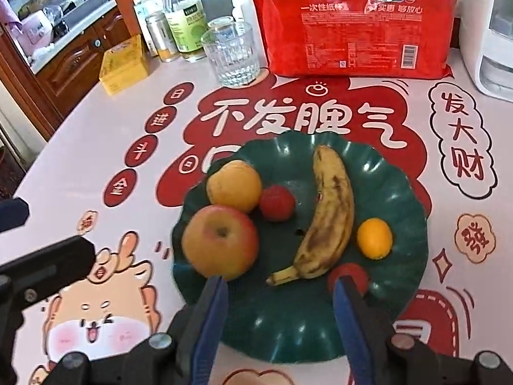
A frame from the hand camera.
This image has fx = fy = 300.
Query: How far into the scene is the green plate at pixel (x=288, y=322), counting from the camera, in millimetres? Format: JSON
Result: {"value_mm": 241}
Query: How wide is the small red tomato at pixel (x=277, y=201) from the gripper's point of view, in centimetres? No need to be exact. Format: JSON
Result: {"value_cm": 3}
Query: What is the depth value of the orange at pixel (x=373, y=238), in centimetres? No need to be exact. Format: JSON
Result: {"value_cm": 25}
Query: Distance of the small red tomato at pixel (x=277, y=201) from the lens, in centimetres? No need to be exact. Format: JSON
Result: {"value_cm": 28}
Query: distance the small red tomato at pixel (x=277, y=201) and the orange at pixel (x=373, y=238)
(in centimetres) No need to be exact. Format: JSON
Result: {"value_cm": 9}
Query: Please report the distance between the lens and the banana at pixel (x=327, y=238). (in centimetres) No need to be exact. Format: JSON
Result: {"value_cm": 25}
